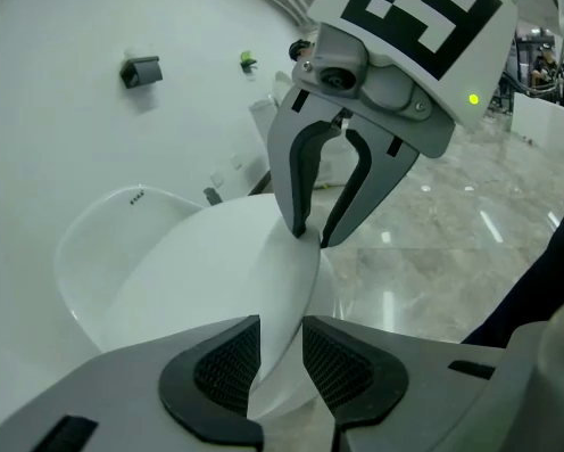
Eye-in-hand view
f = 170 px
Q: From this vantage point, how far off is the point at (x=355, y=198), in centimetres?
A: 11.2 centimetres
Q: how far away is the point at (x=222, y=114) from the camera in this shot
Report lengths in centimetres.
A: 105.7 centimetres
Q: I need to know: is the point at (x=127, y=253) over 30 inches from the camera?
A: no
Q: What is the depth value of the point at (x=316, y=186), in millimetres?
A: 1253 millimetres
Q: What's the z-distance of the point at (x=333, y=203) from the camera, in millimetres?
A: 1037 millimetres
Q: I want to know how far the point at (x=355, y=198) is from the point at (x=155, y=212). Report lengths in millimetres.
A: 485 millimetres
